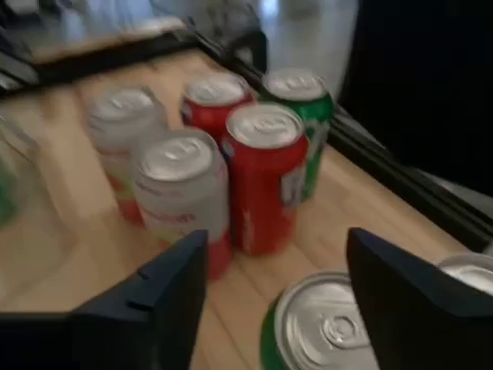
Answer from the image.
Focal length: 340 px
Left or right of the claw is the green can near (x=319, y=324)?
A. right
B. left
A
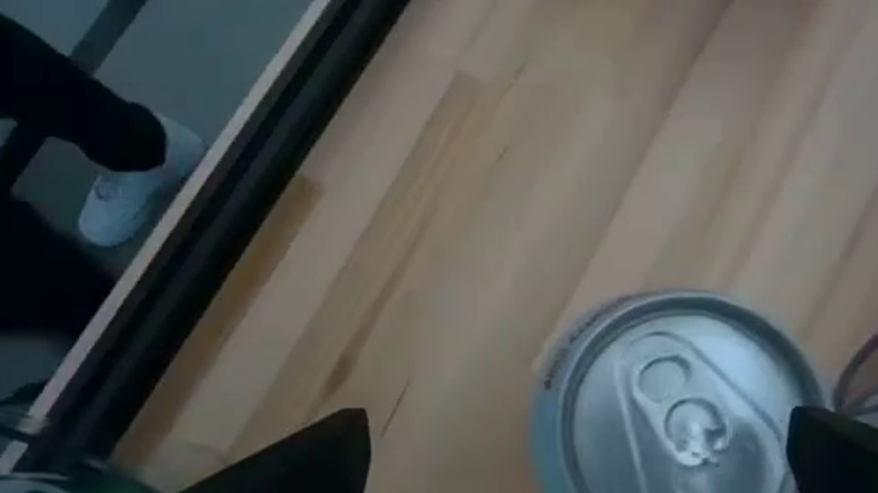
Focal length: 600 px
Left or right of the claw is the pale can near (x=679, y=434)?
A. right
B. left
A
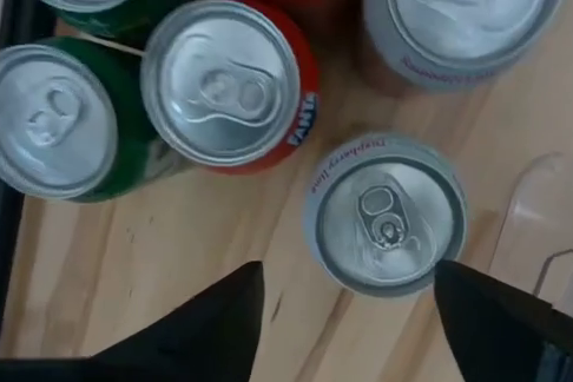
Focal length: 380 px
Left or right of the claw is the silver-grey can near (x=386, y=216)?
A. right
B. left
A
